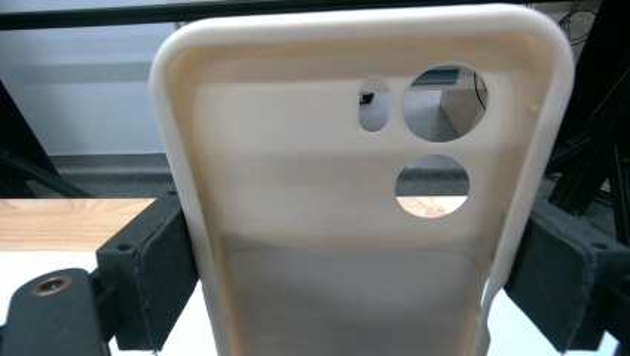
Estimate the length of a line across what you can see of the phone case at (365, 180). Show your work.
Real size ≈ 7.8 cm
Edges: (174, 180), (540, 180)
Apparent size = 540 - 174 = 366 px
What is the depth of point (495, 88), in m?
0.064
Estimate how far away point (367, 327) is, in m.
0.092
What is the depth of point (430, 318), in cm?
8.9
